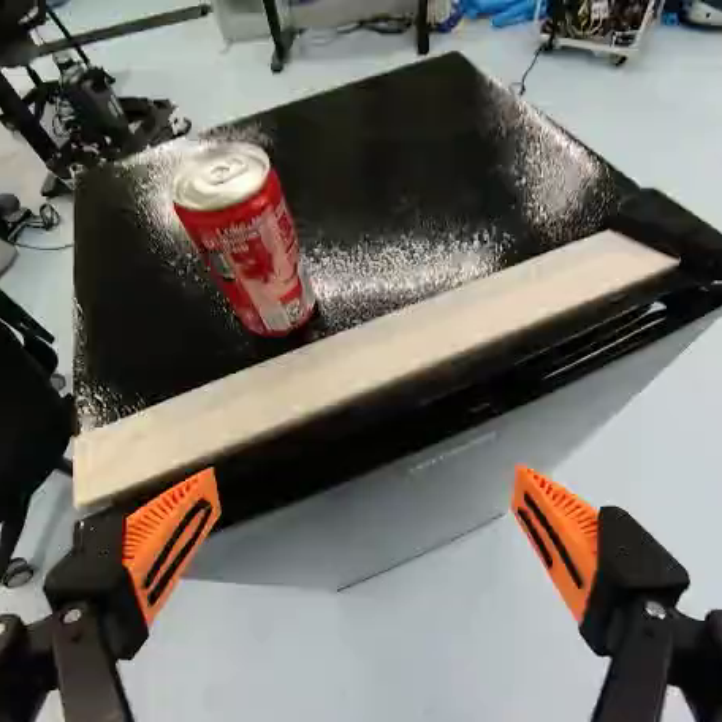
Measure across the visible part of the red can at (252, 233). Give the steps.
Real size ≈ 5.7 cm
Edge pixels: (203, 262), (290, 213)
Apparent size = √((290 − 203)² + (262 − 213)²) = 100 px
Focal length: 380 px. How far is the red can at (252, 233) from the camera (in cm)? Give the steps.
Depth = focal length × real size / apparent size = 380 × 5.7 / 100 = 21.7 cm
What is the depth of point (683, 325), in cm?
26.7
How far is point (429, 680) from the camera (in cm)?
80.7
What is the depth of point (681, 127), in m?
1.67
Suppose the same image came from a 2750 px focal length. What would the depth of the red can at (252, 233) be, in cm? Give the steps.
Depth = focal length × real size / apparent size = 2750 × 5.7 / 100 = 156.8 cm
